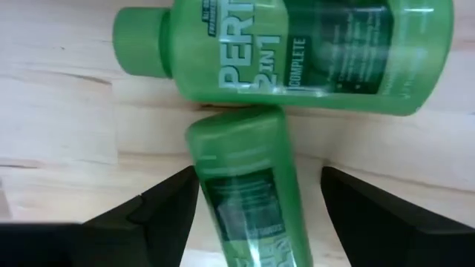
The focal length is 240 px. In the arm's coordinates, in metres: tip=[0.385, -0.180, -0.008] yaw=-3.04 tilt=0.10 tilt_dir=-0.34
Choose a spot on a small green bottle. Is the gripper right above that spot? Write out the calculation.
Small green bottle: pixel (251, 194)
Where the gripper would land: (261, 175)
Offset right in the image ≈ -0.004 m
Offset up in the image ≈ 0.003 m
Image right, in the arm's axes = (cos(yaw), sin(yaw)) = (cos(-3.04), sin(-3.04)) = (-0.995, -0.101)
Image up, in the arm's axes = (-sin(yaw), cos(yaw)) = (0.101, -0.995)
Move = offset right * image right + offset up * image up = -0.004 * (-0.995, -0.101) + 0.003 * (0.101, -0.995) = (0.004, -0.003) m
New position = tip + move = (0.385, -0.180) + (0.004, -0.003) = (0.389, -0.183) m
Distance to move = sqrt(0.004^2 + (-0.003)^2) = 0.005 m
Lined up (within 0.02 m)? 0.005 < 0.02, so yes
